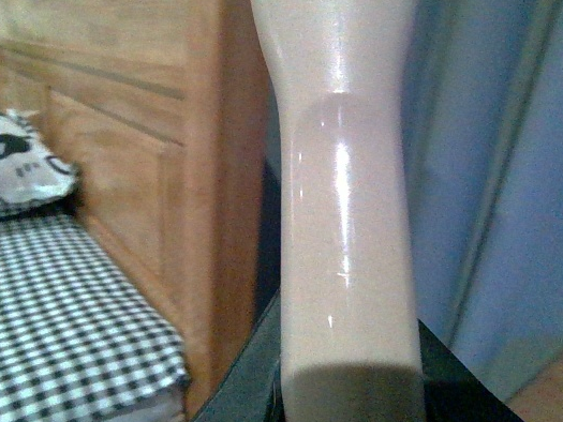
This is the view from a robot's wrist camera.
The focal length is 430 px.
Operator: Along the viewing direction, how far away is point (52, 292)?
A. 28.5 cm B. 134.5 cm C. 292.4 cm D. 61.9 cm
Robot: D
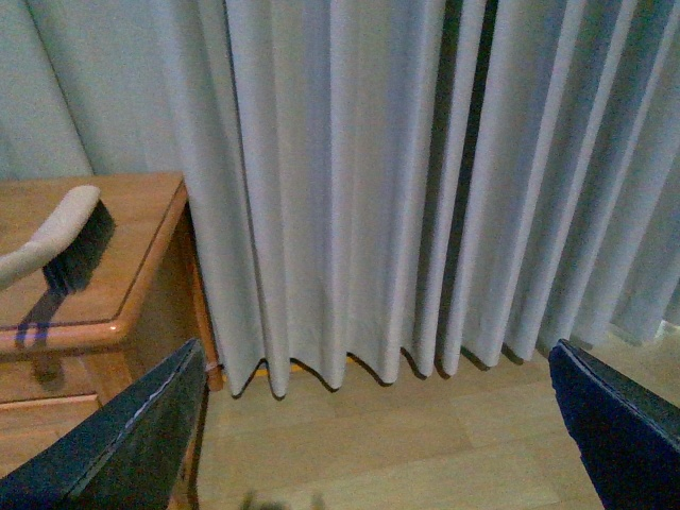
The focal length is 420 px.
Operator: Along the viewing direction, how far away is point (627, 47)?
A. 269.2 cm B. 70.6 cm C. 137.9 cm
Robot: B
